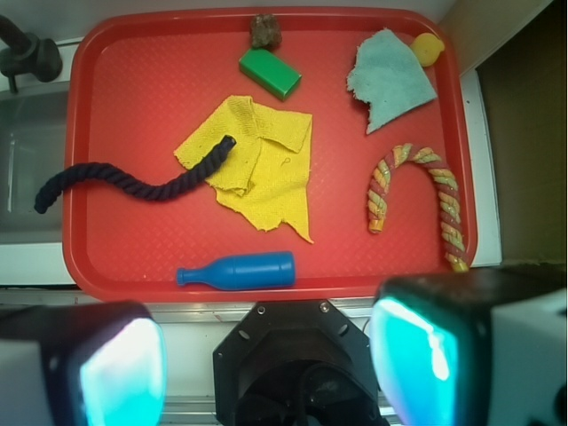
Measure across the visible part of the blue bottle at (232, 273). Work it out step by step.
True size ≈ 12.4 cm
Edges: (176, 277), (294, 269)
Size in pixels = √((294 − 176)² + (277 − 269)²) = 118 px
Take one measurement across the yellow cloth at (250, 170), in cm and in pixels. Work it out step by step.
True size ≈ 12.5 cm
Edges: (239, 212), (269, 107)
Size in pixels = √((269 − 239)² + (212 − 107)²) = 109 px
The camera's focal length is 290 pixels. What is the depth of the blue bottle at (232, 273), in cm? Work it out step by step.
Depth = focal length × true size / size in pixels = 290 × 12.4 / 118 = 30.5 cm
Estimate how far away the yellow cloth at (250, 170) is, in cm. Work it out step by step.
Depth = focal length × true size / size in pixels = 290 × 12.5 / 109 = 33.3 cm
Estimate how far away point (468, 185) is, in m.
0.318
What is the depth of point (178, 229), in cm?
32.6
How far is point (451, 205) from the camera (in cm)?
32.0
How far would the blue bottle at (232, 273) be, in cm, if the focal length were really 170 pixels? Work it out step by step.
Depth = focal length × true size / size in pixels = 170 × 12.4 / 118 = 17.9 cm
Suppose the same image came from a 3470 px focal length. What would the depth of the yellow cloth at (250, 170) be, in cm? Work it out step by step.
Depth = focal length × true size / size in pixels = 3470 × 12.5 / 109 = 397.9 cm
